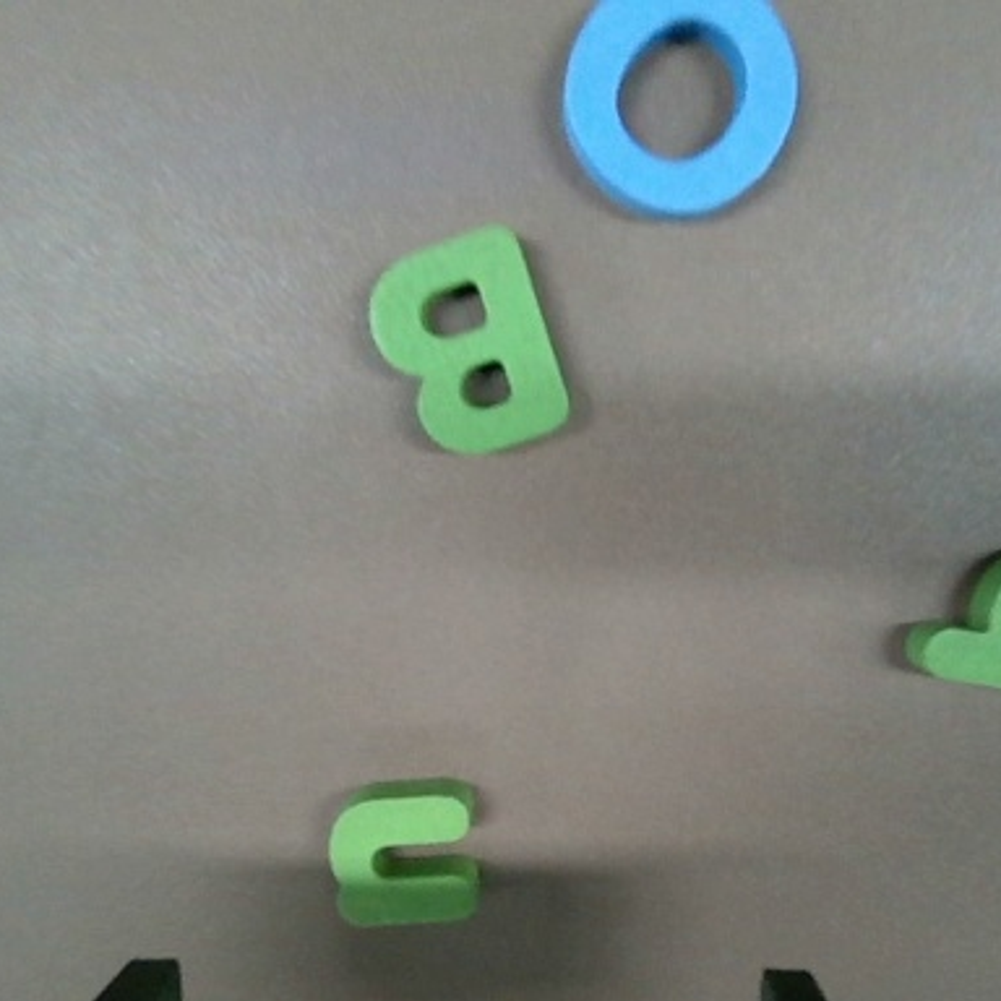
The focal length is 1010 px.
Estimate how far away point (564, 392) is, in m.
0.15
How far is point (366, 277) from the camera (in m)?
0.16
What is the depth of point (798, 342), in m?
0.16
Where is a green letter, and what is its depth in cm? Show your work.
Pixel: (488, 261)
Edges: (432, 247), (500, 450)
Apparent size = √((500 − 432)² + (450 − 247)²) = 214 px
Real size ≈ 3.1 cm
Depth = focal length × real size ÷ apparent size = 1010 × 3.1 ÷ 214 = 14.6 cm
